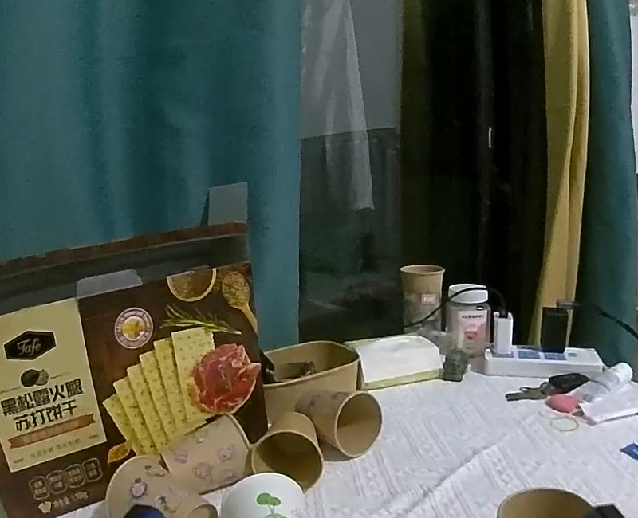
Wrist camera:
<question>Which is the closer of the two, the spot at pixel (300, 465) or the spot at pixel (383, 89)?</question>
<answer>the spot at pixel (300, 465)</answer>
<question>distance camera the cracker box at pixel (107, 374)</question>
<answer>45 centimeters</answer>
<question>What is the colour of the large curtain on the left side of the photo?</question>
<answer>Teal</answer>
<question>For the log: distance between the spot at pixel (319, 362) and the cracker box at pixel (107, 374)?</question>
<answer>35 centimeters</answer>
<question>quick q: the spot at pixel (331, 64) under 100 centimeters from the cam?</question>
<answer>nope</answer>
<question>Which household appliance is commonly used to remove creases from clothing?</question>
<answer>An iron</answer>
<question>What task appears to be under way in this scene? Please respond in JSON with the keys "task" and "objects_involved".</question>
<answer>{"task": "collecting or tidying paper cups on a table", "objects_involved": ["paper cups", "table"]}</answer>
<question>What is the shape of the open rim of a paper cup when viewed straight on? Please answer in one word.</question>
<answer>Circular</answer>
